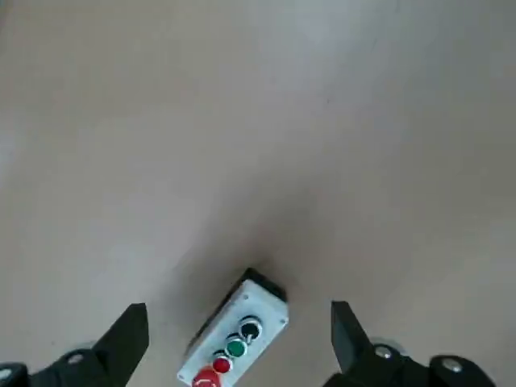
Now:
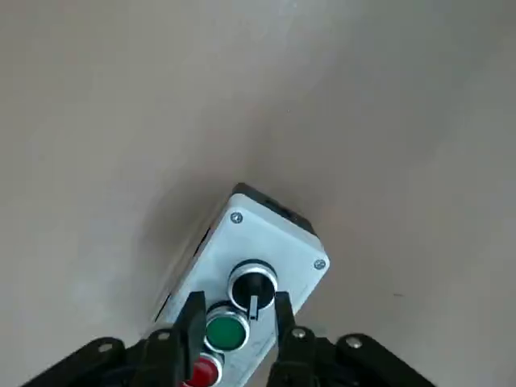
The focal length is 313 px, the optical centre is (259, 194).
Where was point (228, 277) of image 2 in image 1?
[239, 322]
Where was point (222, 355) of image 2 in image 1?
[233, 358]
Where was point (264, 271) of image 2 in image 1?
[256, 322]
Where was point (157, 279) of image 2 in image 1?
[200, 312]
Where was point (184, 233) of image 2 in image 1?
[217, 290]
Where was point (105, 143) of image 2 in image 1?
[181, 241]
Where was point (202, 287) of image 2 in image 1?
[227, 325]
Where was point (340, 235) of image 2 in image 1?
[303, 299]
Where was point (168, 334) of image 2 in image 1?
on the gripper
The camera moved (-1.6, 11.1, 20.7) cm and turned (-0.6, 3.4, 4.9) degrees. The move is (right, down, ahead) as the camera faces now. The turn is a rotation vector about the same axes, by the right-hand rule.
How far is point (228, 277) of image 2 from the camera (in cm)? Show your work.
In image 1: (239, 322)
Lens distortion: small
Without the rotation = (239, 322) rotated by (0.6, -3.4, -4.9) degrees = (231, 321)
Parallax in y = 321 - 277 = 44 px
Pixels from centre = 321 - 194 = 127 px
Depth = (focal length * move down - pixels from centre * move ahead) / parallax = (313 * 11.1 - 127 * 20.7) / 44 = (3474.3 - 2628.9) / 44 = 845.4 / 44 = 19.2 cm
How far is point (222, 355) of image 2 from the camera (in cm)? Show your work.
In image 1: (233, 358)
Lens distortion: small
Without the rotation = (233, 358) rotated by (0.6, -3.4, -4.9) degrees = (228, 357)
Parallax in x = 228 - 222 = 6 px, too small to triangulate
Depth ≈ 19.5 cm
